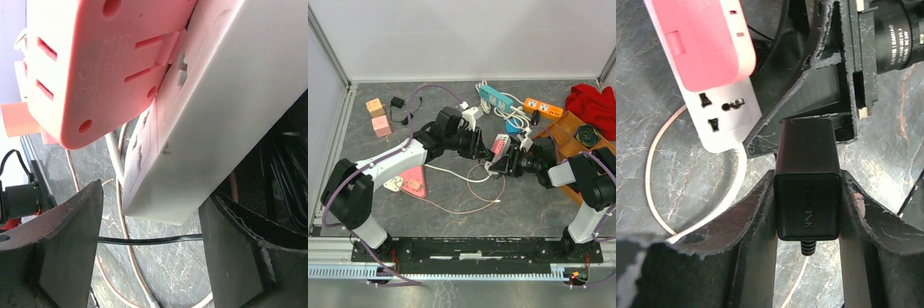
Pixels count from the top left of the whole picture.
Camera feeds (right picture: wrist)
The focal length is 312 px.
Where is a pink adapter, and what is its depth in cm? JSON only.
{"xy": [704, 27], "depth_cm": 18.4}
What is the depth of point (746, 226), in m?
0.081
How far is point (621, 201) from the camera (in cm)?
22.4
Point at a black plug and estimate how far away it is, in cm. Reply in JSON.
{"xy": [807, 148], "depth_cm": 13.2}
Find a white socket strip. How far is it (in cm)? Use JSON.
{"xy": [718, 115], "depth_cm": 22.3}
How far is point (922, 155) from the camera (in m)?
0.427
